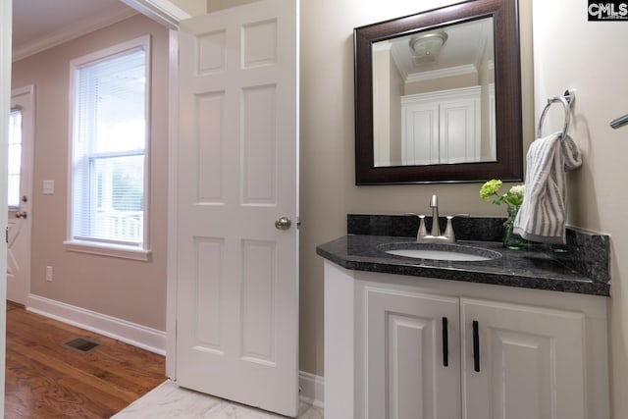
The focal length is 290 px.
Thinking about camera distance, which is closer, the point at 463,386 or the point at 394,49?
the point at 463,386

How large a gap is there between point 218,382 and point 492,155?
1.80m

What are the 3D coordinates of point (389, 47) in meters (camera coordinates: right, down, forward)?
(0.38, -0.81, 1.47)

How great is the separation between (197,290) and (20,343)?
1704 mm

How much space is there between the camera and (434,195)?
1.28 metres

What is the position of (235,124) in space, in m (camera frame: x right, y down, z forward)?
(-0.43, -0.46, 1.58)

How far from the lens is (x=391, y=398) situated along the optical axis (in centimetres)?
89

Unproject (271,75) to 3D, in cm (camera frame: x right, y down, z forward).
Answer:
(-22, -69, 150)

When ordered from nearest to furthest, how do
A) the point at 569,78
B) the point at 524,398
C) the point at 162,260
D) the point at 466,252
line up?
the point at 524,398 → the point at 569,78 → the point at 466,252 → the point at 162,260

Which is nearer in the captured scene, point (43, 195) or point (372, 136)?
point (372, 136)

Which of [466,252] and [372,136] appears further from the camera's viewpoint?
[372,136]

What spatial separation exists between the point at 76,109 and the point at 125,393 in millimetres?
2310

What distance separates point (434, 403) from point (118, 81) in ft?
9.63

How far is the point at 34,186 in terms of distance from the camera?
281 centimetres

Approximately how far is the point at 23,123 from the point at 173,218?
252 centimetres

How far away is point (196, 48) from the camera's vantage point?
1685 millimetres

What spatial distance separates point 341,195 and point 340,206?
6 cm

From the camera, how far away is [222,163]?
161cm

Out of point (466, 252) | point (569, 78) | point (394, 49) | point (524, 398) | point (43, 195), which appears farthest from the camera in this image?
point (43, 195)

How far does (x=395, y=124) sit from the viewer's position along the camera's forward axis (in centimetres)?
147

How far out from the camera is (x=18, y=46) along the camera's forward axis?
285 centimetres

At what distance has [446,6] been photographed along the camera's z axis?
136cm

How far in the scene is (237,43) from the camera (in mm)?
1574
